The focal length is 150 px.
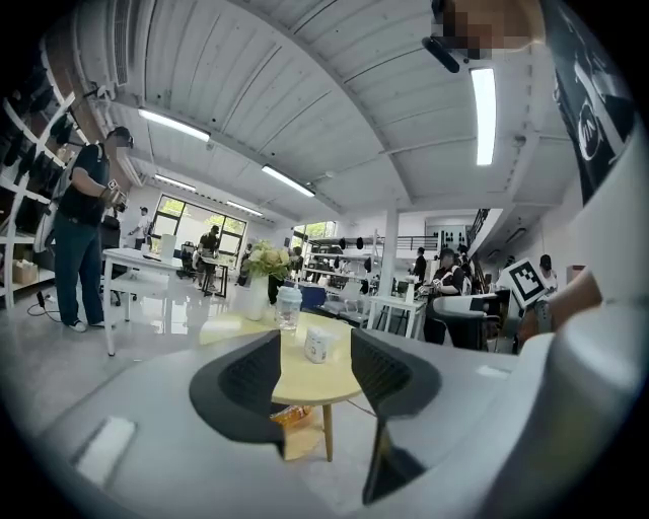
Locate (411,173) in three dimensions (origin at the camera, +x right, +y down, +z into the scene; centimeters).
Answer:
(167.4, -154.7, 237.6)

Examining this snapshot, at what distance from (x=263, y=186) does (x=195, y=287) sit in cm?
320.2

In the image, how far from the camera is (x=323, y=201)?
3.896 meters

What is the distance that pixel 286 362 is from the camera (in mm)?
312

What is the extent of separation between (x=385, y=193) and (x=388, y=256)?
146.6cm

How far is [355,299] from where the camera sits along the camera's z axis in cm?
271.2

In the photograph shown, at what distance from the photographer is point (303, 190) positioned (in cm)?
299.3

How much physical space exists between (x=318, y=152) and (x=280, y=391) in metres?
2.946

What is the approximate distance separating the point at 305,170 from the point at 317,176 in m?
0.281

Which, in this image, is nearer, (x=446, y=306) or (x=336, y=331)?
(x=446, y=306)

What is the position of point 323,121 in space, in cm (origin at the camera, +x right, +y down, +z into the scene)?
(4.7, -187.3, 168.5)

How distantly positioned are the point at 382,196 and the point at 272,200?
3203 millimetres

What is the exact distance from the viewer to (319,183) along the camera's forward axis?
3351 mm

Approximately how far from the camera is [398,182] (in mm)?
2453

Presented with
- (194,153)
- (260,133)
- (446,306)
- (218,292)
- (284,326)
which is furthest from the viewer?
(218,292)

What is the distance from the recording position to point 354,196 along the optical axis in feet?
11.875

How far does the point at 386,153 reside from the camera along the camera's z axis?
1.816m

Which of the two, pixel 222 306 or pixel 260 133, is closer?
pixel 260 133

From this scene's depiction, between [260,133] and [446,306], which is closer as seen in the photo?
[446,306]

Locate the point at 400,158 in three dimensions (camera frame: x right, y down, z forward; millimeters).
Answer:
(1313, -1635, 2102)

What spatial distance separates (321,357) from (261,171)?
3736mm

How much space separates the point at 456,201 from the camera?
2453mm

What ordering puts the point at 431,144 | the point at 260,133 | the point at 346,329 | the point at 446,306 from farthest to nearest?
the point at 260,133, the point at 431,144, the point at 346,329, the point at 446,306
